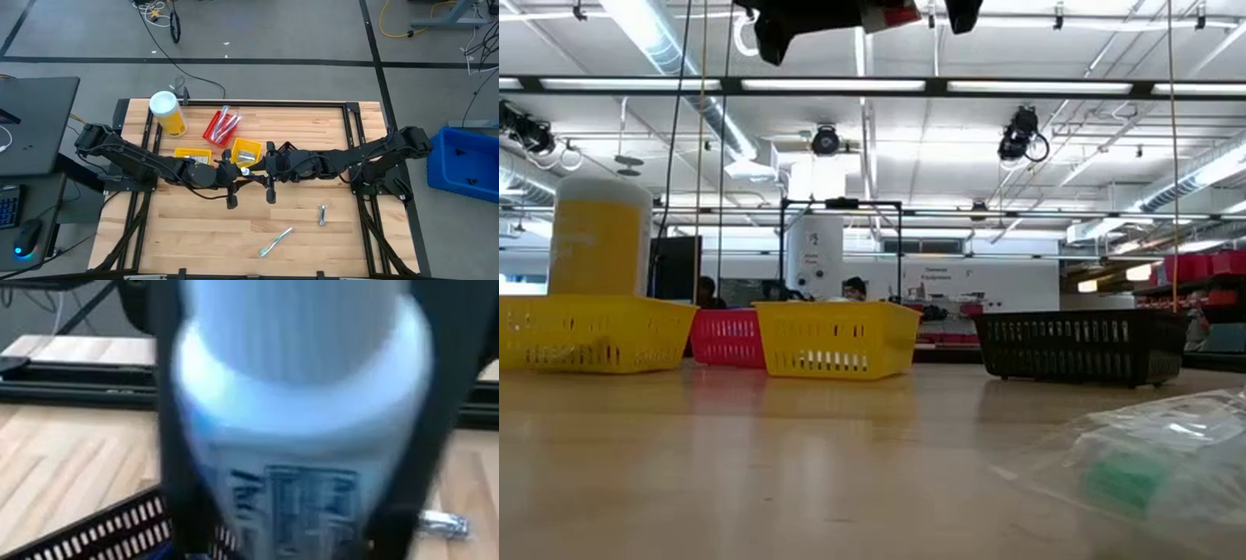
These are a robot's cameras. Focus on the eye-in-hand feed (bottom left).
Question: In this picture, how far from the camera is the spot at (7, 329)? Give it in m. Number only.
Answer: 3.027

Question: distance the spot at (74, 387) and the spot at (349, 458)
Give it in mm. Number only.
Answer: 632

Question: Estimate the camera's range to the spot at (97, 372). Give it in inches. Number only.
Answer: 26.2

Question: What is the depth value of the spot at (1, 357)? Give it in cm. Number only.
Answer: 70.0

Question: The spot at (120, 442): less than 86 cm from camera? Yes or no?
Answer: Yes.

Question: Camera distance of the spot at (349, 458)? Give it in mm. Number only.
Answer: 45

